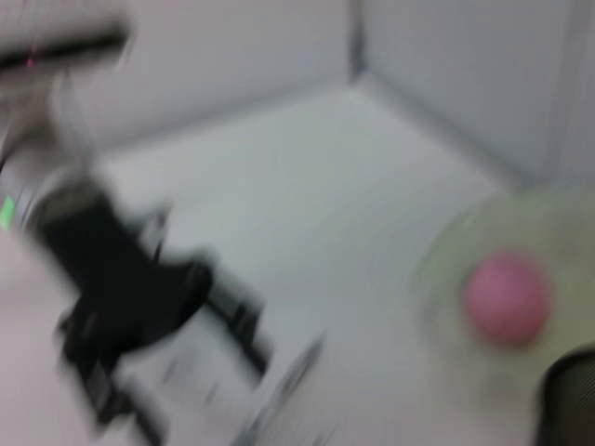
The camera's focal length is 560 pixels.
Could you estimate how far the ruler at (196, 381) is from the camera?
~45 centimetres
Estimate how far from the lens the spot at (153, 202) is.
~66 centimetres
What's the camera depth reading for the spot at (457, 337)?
~45 centimetres
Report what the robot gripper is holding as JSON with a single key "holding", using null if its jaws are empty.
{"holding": null}
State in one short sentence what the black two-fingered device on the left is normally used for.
It is a robot gripper, normally used for grasping and moving objects.
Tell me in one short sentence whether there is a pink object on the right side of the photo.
Yes, there is a round pink object on the right side.
